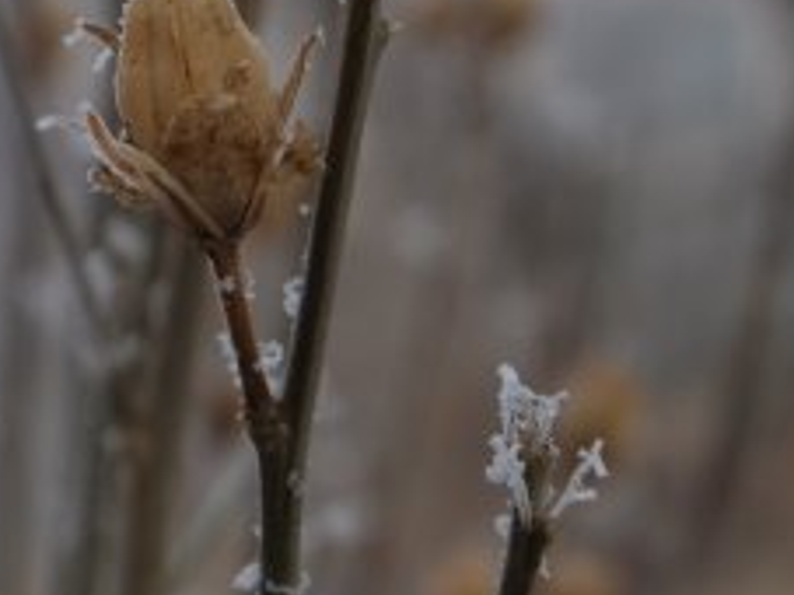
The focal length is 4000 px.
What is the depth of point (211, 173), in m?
0.295
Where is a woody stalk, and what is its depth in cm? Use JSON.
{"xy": [222, 204], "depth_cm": 29.5}
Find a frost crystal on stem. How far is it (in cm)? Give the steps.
Position in the image: (536, 453)
Edges: (501, 365), (561, 512)
Size in pixels = √((561 - 501)² + (512 - 365)²) = 159 px
Actual size ≈ 1.1 cm
Depth = focal length · actual size / size in pixels = 4000 · 1.1 / 159 = 27.7 cm
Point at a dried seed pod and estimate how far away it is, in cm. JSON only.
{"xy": [194, 96], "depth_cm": 29.5}
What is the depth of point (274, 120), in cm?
29.8
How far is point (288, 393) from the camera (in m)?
0.299
